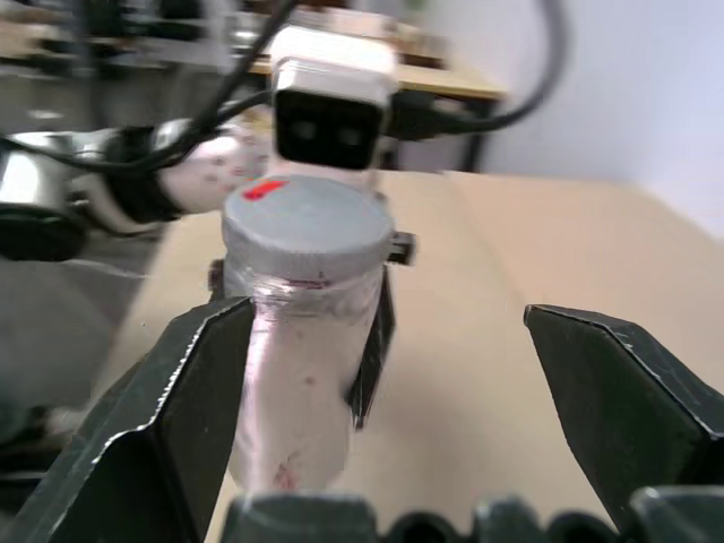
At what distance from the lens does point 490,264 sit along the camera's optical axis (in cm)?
53.2

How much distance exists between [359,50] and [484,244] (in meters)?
0.442

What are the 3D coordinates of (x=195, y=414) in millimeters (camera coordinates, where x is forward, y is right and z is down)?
(66, -24, 21)

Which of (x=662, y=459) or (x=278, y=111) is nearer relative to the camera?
(x=662, y=459)

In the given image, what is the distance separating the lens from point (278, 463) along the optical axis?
0.482 ft

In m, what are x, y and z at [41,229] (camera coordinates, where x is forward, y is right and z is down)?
(0.270, -0.193, -0.026)

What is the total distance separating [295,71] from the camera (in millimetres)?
157

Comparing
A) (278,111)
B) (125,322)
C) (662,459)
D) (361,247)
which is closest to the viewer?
(662,459)

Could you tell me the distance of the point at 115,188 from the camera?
0.897 ft

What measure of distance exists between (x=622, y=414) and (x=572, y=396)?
0.014m

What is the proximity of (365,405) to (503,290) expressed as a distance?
14.49 inches

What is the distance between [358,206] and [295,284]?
1.40 inches

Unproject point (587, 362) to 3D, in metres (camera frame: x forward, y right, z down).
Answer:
(0.079, 0.041, 0.016)

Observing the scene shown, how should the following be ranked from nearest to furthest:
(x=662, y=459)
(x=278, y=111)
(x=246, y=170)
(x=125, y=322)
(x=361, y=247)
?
(x=662, y=459) → (x=361, y=247) → (x=278, y=111) → (x=246, y=170) → (x=125, y=322)

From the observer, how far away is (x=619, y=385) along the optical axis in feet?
0.232

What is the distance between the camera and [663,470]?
0.205 feet

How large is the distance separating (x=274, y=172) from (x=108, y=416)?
14.6 centimetres

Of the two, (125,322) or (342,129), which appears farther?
(125,322)

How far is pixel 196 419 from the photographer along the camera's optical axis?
0.219 feet

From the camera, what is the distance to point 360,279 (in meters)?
0.127

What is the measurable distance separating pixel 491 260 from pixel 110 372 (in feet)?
1.367

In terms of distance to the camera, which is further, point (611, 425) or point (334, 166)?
point (334, 166)

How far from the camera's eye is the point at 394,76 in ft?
0.553
